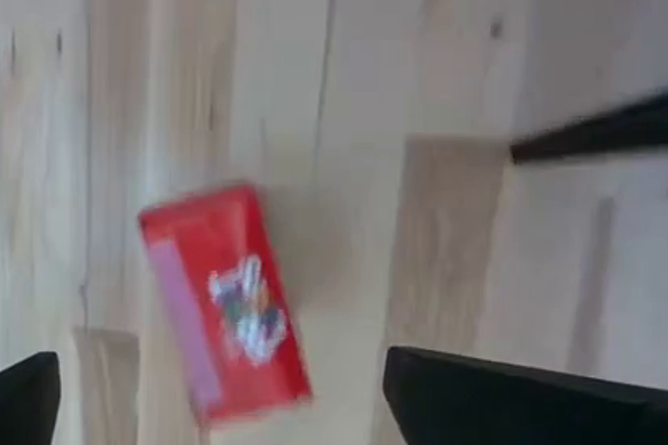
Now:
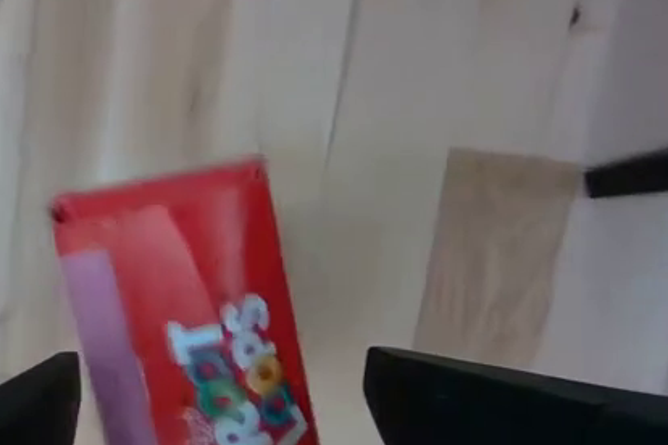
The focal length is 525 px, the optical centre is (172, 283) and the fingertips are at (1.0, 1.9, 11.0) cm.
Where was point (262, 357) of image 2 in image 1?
[259, 287]
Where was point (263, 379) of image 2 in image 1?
[261, 301]
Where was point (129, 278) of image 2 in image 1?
[187, 253]
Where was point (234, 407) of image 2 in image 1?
[246, 315]
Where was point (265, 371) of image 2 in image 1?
[262, 295]
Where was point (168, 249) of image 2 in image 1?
[206, 236]
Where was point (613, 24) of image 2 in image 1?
[528, 30]
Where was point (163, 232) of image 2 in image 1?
[202, 228]
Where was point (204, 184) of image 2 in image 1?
[222, 200]
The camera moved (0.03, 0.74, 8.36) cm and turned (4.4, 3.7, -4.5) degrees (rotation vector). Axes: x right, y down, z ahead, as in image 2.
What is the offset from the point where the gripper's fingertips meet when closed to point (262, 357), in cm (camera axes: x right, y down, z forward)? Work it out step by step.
In image 1: (259, 287)
Lens distortion: small
Corrected for the turn = (259, 287) rotated by (-4.4, -3.7, 4.5) degrees = (223, 333)
Parallax in x = 223 - 262 = -39 px
Pixels from centre = 223 - 172 = 51 px
Depth = (focal length * move right - pixels from centre * move ahead) / parallax = (525 * 0.03 - 51 * 8.36) / (-39) = (15.75 - 426.36) / (-39) = -410.61 / (-39) = 10.5 cm
Right of the camera = (x - centre x) * depth / focal length = (262 - 172) * 10.5 / 525 = 1.8 cm
Down from the camera = (y - centre y) * depth / focal length = (357 - 283) * 10.5 / 525 = 1.5 cm
Offset = (right, down, depth) - fingertips = (1.8, 1.5, 10.5) - (1.0, 1.9, 11.0) = (0.8, -0.4, -0.5) cm
Would closing now pinch that exact spot? yes
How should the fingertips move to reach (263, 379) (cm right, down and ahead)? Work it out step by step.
In image 1: (261, 301)
Lens distortion: small
Corrected for the turn = (261, 301) rotated by (-4.4, -3.7, 4.5) degrees = (224, 347)
Parallax in x = 224 - 263 = -39 px
Pixels from centre = 224 - 172 = 52 px
Depth = (focal length * move right - pixels from centre * move ahead) / parallax = (525 * 0.03 - 52 * 8.36) / (-39) = (15.75 - 434.72) / (-39) = -418.97 / (-39) = 10.7 cm
Right of the camera = (x - centre x) * depth / focal length = (263 - 172) * 10.7 / 525 = 1.9 cm
Down from the camera = (y - centre y) * depth / focal length = (379 - 283) * 10.7 / 525 = 2.0 cm
Offset = (right, down, depth) - fingertips = (1.9, 2.0, 10.7) - (1.0, 1.9, 11.0) = (0.9, 0.1, -0.3) cm
Would closing now pinch that exact spot? yes
